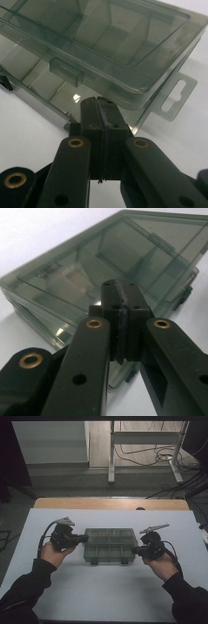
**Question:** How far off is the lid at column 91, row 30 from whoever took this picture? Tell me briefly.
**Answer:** Close to 20.4 cm.

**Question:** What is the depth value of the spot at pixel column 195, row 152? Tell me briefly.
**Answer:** 17.4 cm from the camera.

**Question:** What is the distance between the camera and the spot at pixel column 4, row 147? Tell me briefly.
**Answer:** 19.1 cm from the camera.

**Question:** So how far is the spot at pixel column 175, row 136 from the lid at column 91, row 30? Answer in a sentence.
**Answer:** I get 13.7 cm.

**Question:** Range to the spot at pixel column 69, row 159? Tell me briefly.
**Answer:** Estimated at 6.0 cm.

